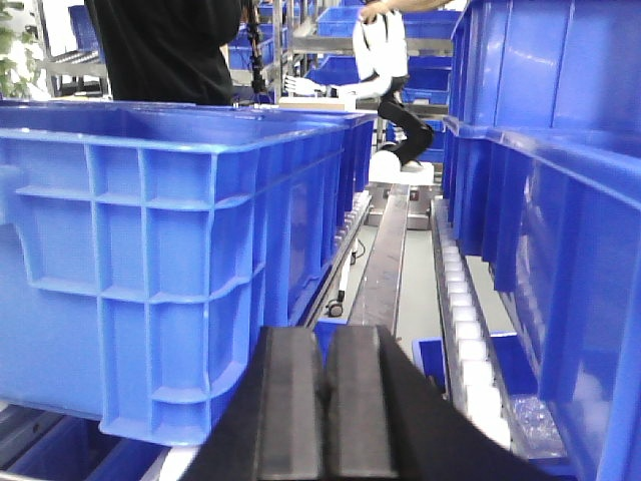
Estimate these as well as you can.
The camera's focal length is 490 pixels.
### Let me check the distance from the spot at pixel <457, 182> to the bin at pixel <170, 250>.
0.53 m

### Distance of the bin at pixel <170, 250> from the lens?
0.24 m

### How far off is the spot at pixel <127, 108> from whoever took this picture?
0.64 m

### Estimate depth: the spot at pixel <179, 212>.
0.23 m

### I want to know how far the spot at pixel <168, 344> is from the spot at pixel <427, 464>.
0.21 m

